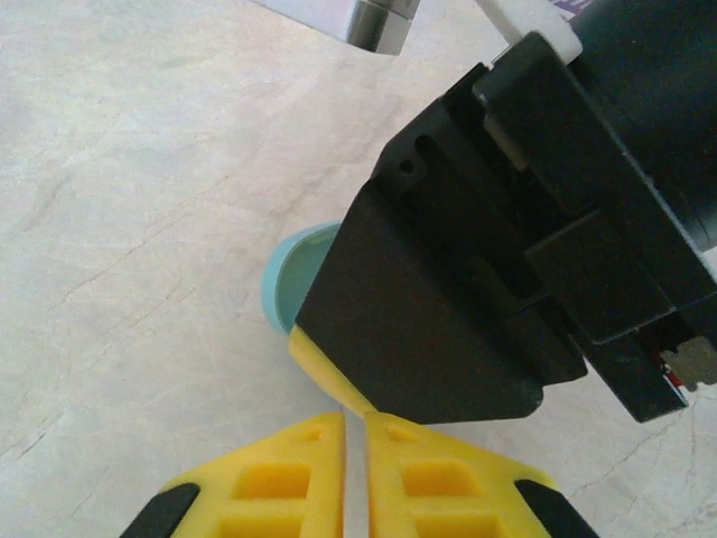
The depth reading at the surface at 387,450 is three inches.
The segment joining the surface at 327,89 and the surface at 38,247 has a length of eight inches.
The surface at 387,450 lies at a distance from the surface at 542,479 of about one inch.
